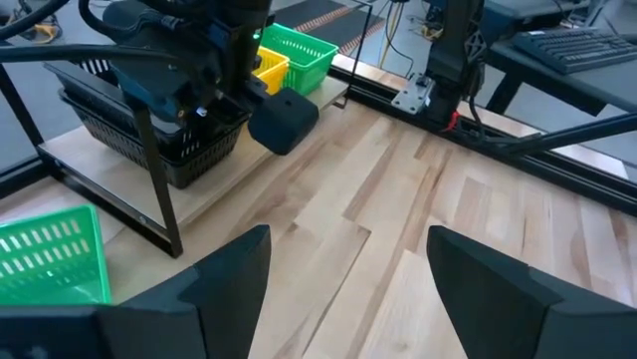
### Along the direction of approach, how far does the green basket at pixel [54, 273] lie ahead of the tips, in cm? Roughly is fine. Tell me briefly.
Looks like 16 cm.

### Along the direction of approach, how far does the yellow basket at pixel [271, 71] lie ahead of the tips, in cm? Roughly is fine. Tell me briefly.
Looks like 36 cm.

### Along the direction of approach, how far does the black basket at pixel [184, 170] lie ahead of the tips, in cm? Roughly is fine. Tell me briefly.
Looks like 21 cm.

